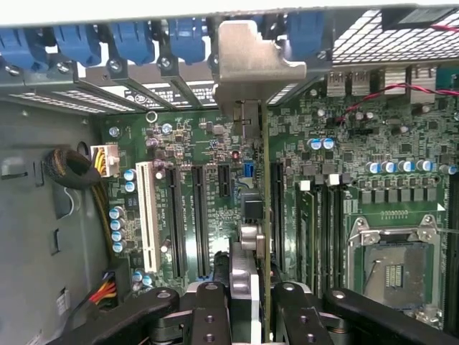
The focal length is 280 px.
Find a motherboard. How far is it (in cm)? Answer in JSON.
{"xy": [359, 181], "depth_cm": 22.4}
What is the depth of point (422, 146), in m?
0.221
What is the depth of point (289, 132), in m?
0.221
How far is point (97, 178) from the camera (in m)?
0.182
